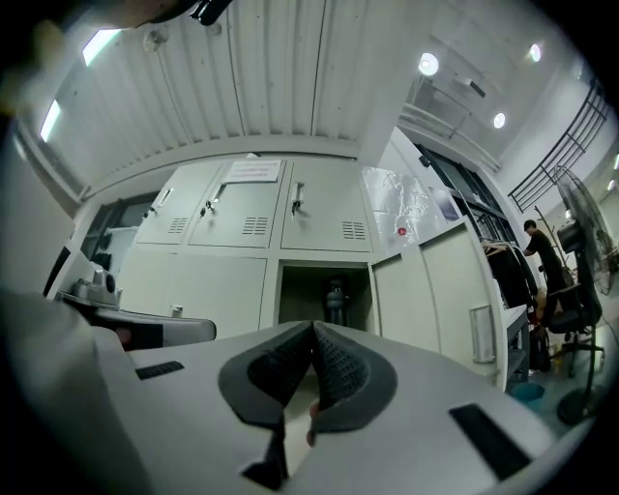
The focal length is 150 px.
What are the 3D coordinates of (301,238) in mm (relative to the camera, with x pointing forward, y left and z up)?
(406, 31, 28)

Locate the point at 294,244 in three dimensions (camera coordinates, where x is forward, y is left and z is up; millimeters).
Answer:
(396, 49, 11)

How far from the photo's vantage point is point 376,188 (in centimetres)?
66.2

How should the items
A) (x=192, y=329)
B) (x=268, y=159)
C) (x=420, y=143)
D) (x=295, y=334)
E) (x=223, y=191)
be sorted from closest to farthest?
(x=295, y=334) < (x=192, y=329) < (x=223, y=191) < (x=268, y=159) < (x=420, y=143)

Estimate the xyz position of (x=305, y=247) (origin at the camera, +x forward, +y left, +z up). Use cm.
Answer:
(39.5, 2.0, 0.3)

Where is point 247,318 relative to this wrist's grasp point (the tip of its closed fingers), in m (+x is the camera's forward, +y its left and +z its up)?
(0.193, 0.142, -0.108)

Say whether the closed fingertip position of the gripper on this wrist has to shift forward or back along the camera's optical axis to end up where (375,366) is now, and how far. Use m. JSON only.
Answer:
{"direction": "back", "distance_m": 0.054}

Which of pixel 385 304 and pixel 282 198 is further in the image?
pixel 282 198

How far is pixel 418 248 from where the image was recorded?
0.887 feet

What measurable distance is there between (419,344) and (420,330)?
0.030 m

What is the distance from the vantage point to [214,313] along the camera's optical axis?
0.293 meters

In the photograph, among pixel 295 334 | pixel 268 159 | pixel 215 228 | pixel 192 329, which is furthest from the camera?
pixel 268 159

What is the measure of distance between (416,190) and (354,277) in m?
0.666

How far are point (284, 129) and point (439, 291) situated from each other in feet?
5.823

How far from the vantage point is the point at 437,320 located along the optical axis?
8.12 inches

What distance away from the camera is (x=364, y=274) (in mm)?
458

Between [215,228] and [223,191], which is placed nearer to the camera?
[215,228]

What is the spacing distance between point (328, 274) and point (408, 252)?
23.6 cm

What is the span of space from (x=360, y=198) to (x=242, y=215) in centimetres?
40.8

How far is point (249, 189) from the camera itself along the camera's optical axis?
0.479 metres

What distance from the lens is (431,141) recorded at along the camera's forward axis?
278.9 centimetres

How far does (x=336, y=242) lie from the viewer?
0.411 meters

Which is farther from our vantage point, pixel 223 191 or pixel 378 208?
pixel 378 208

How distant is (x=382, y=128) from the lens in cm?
104.6

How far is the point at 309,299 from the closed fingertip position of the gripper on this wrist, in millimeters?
383

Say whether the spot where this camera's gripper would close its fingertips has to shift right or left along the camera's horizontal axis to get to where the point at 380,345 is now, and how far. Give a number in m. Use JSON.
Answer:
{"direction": "right", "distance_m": 0.046}

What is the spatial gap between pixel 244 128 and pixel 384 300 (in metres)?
1.864
